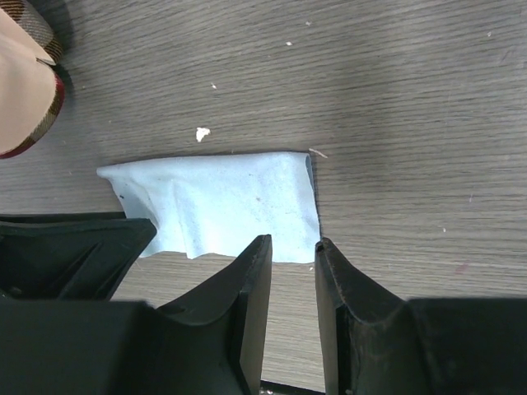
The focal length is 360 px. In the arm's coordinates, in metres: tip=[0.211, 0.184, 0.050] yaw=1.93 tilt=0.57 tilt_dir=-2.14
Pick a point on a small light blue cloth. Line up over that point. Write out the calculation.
Small light blue cloth: pixel (216, 201)
Going straight down, the gripper lands at: (320, 205)
Offset right in the picture ≈ -0.061 m
Offset up in the picture ≈ -0.007 m
Picture right, in the arm's axes = (cos(yaw), sin(yaw)) = (cos(1.93), sin(1.93)) = (-0.352, 0.936)
Picture up, in the arm's axes = (-sin(yaw), cos(yaw)) = (-0.936, -0.352)
Move = offset right * picture right + offset up * picture up = -0.061 * (-0.352, 0.936) + (-0.007) * (-0.936, -0.352) = (0.028, -0.055) m
Goal = tip + move = (0.211, 0.184) + (0.028, -0.055) = (0.239, 0.129) m
Distance to move = sqrt(0.028^2 + (-0.055)^2) = 0.062 m
Already lined up (within 0.02 m)? 0.062 >= 0.02, so no
